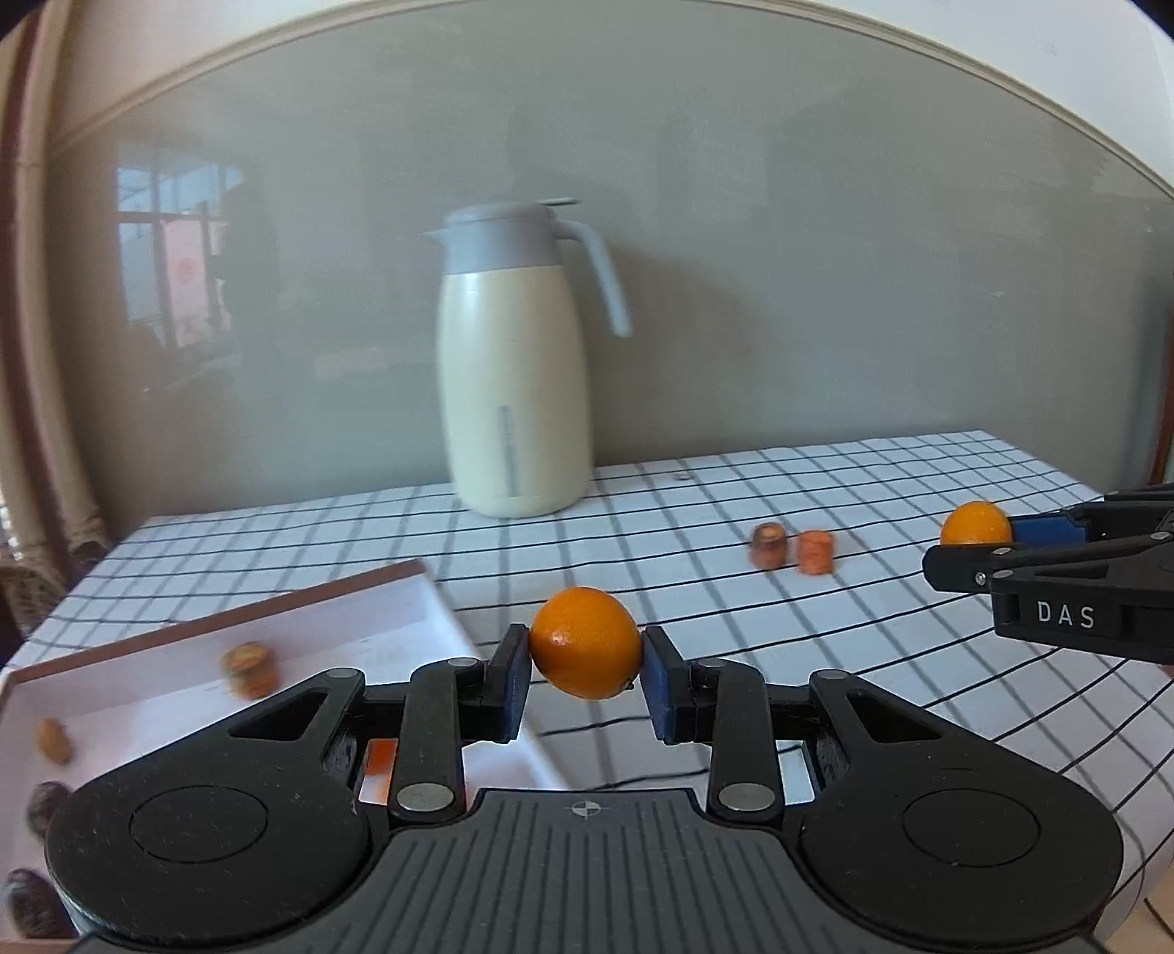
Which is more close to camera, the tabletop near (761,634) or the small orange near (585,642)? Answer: The small orange
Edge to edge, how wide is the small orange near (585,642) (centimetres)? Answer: Approximately 3.2 cm
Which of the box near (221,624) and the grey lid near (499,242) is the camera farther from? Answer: The grey lid
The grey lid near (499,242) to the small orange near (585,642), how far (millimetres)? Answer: Approximately 372 mm
